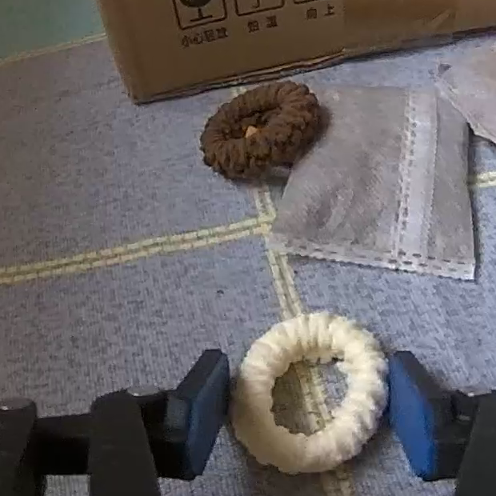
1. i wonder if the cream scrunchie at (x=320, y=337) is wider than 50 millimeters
no
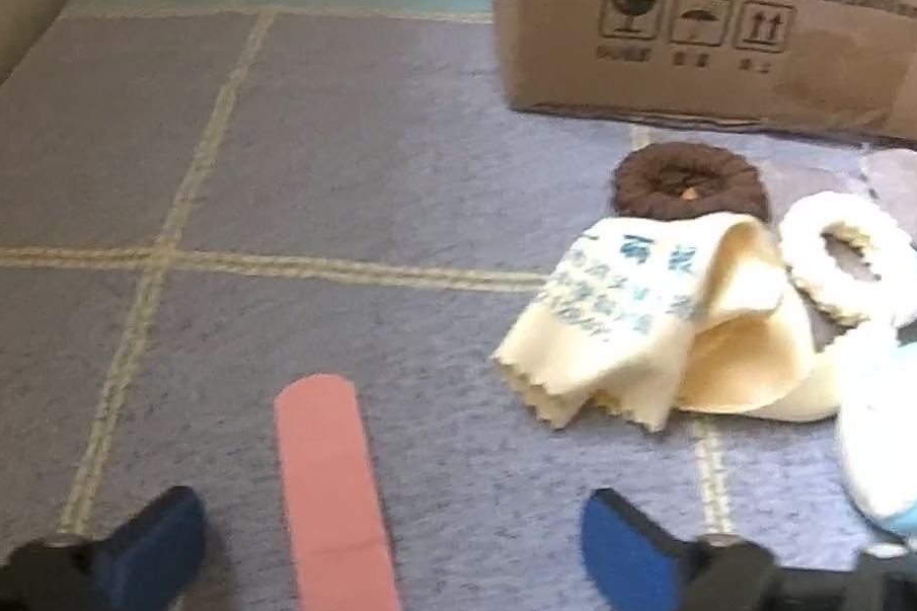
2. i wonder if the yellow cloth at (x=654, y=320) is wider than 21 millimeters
yes
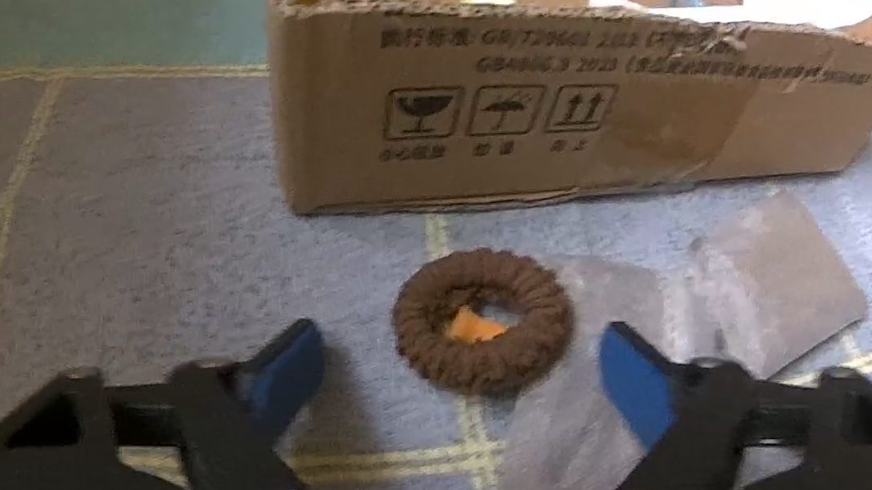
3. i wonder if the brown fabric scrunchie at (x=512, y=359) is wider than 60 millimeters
no
